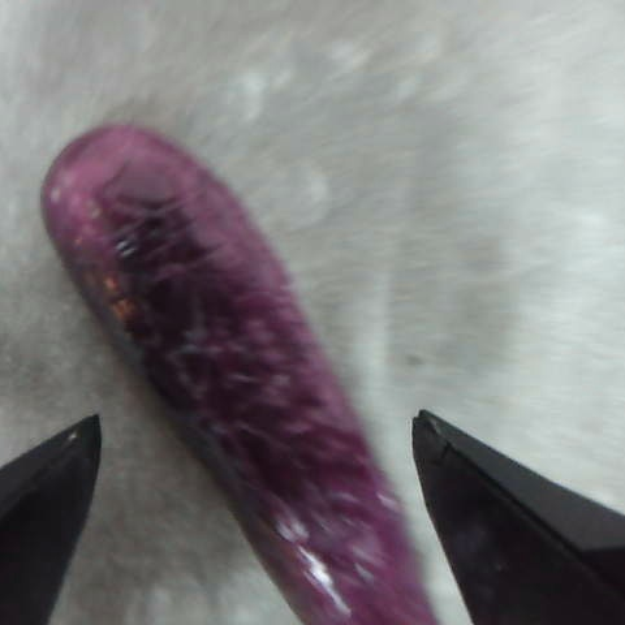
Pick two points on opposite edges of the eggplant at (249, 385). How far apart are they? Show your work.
Actual size ≈ 3.8 cm
Edges: (180, 432), (315, 341)
Apparent size = √((315 - 180)² + (432 - 341)²) = 163 px
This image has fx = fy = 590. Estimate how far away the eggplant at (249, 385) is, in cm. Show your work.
Depth = focal length · actual size / apparent size = 590 · 3.8 / 163 = 13.8 cm
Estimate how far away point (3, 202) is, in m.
0.154
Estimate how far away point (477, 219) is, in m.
0.191
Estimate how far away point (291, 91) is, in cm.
17.8
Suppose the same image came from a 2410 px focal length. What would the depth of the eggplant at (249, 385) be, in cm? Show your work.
Depth = focal length · actual size / apparent size = 2410 · 3.8 / 163 = 56.2 cm
